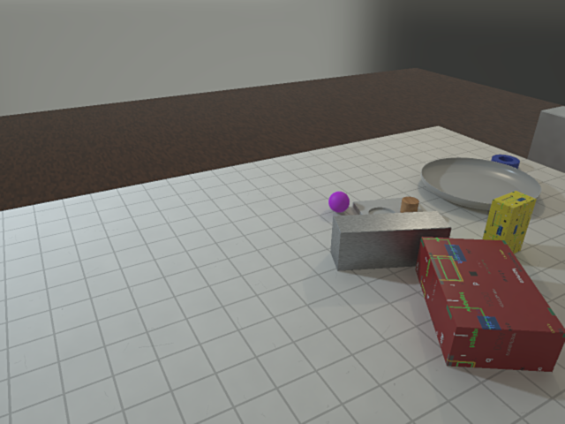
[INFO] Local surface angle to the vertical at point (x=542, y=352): 0°
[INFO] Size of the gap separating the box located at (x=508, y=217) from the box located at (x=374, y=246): 7.4 cm
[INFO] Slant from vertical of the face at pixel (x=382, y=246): 0°
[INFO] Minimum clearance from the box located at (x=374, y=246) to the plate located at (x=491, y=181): 15.2 cm
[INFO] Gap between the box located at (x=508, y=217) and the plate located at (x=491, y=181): 8.4 cm
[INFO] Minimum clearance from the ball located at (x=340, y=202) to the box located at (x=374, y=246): 11.6 cm
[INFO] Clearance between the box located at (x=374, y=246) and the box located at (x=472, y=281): 0.9 cm
